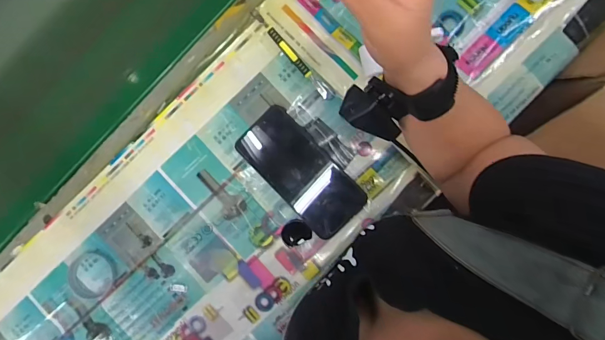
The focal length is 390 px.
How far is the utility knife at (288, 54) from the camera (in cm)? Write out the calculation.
Edges: (269, 28), (309, 76)
Actual size parallel to the image plane ≈ 8.0 cm
Size in pixels = √((309 - 269)² + (76 - 28)²) = 62 px
Depth = focal length × actual size / size in pixels = 390 × 8.0 / 62 = 50.3 cm
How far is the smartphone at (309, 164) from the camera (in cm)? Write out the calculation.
Edges: (254, 122), (348, 221)
Actual size parallel to the image plane ≈ 17.2 cm
Size in pixels = √((348 - 254)² + (221 - 122)²) = 137 px
Depth = focal length × actual size / size in pixels = 390 × 17.2 / 137 = 49.0 cm
